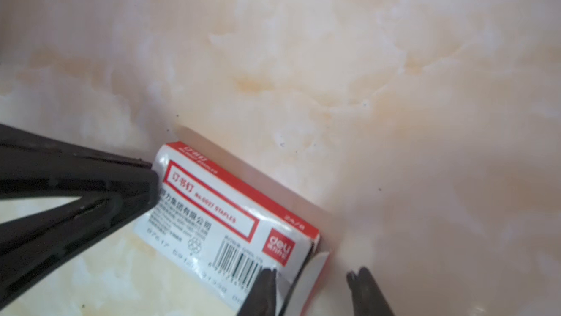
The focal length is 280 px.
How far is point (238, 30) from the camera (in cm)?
11.6
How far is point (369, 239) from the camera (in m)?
0.105
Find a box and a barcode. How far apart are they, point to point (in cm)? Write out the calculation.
Box: pixel (215, 224), depth ≈ 10.9 cm
Barcode: pixel (235, 263), depth ≈ 10.8 cm
Gap across the image ≈ 1.6 cm
Depth gap = 10.9 - 10.8 = 0.1 cm
Total distance = √(gap across the image² + depth gap²) = √(1.6² + 0.1²) = 1.6 cm
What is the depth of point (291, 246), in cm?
10.2
